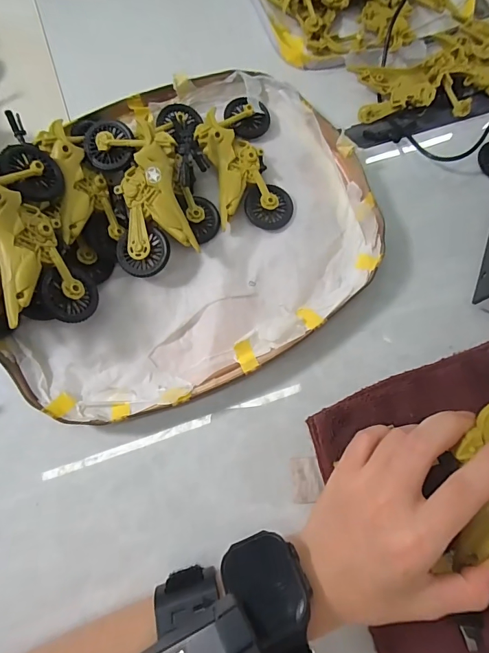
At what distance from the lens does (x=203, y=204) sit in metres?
0.30

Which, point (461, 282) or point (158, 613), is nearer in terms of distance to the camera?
point (158, 613)

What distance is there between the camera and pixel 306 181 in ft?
1.05

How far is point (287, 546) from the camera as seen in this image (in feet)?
0.72

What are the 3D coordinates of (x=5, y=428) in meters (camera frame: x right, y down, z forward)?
(-0.166, 0.071, 0.268)

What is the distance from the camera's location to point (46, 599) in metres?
0.25

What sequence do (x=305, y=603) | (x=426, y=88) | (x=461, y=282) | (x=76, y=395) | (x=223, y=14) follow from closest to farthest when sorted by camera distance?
1. (x=305, y=603)
2. (x=76, y=395)
3. (x=461, y=282)
4. (x=426, y=88)
5. (x=223, y=14)

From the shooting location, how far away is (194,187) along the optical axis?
1.038 ft

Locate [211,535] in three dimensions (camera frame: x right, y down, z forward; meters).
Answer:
(-0.022, 0.139, 0.257)

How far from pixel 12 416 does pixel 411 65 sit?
17.09 inches

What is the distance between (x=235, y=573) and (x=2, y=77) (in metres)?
0.43

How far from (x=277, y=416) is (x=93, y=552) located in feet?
0.49

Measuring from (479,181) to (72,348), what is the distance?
0.36 m

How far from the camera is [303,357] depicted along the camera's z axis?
28.7 centimetres

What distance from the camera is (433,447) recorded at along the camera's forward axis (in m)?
0.20

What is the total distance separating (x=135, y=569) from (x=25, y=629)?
0.08 m

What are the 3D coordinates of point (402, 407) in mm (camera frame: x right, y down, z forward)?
(112, 57, 273)

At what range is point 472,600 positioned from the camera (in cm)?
20.9

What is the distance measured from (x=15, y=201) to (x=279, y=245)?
0.18 metres

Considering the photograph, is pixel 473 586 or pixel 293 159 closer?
pixel 473 586

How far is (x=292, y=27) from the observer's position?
35.6 cm

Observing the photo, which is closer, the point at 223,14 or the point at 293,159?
the point at 293,159

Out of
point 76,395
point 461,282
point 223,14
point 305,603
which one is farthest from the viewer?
point 223,14
